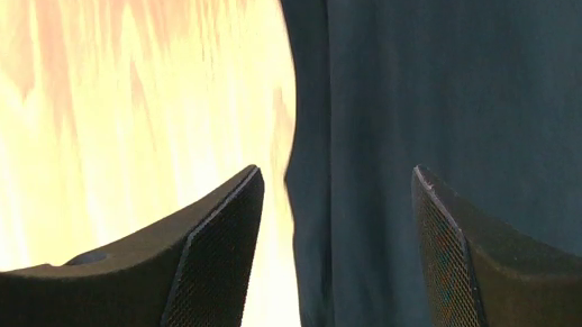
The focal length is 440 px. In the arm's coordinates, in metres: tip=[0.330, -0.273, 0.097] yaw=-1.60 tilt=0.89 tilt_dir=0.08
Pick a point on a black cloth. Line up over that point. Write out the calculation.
Black cloth: pixel (497, 8)
Spot straight below the gripper: (364, 152)
Gap right in the image ≈ 0.067 m
Gap up in the image ≈ 0.072 m
Image right, in the arm's axes = (cos(yaw), sin(yaw)) = (cos(-1.60), sin(-1.60)) = (-0.029, -1.000)
Image up, in the arm's axes = (-sin(yaw), cos(yaw)) = (1.000, -0.029)
Move = gap right · image right + gap up · image up = 0.067 · (-0.029, -1.000) + 0.072 · (1.000, -0.029) = (0.070, -0.069) m
Goal = tip + move = (0.330, -0.273) + (0.070, -0.069) = (0.400, -0.342) m
Length of the move = √(0.070² + (-0.069)²) = 0.098 m
Lined up before the move (within 0.02 m)? 0.098 ≥ 0.02, so no
